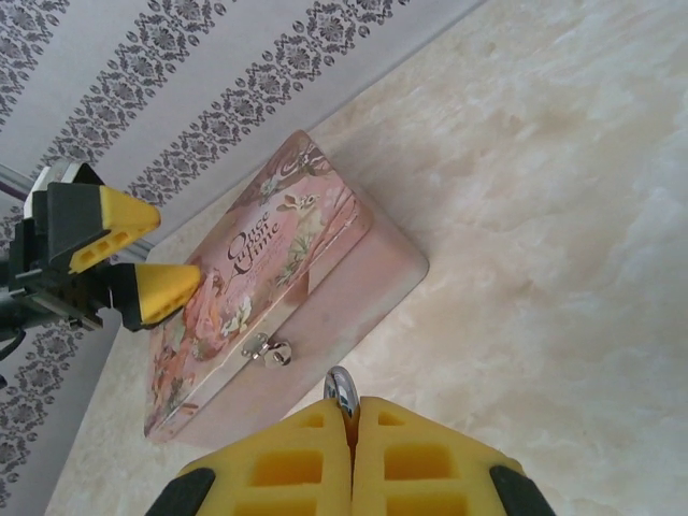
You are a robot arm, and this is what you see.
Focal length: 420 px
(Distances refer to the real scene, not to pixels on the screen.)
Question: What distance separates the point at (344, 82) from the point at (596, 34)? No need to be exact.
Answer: I get 33 centimetres.

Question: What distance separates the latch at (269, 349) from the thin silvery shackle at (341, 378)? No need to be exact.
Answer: I get 22 centimetres.

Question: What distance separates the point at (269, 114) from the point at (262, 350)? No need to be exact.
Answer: I get 44 centimetres.

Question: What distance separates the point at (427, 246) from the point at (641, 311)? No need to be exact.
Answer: I get 15 centimetres.

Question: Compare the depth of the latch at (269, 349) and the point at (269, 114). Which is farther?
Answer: The point at (269, 114) sits farther back.

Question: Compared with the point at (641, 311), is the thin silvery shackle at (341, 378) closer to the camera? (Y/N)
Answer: Y.

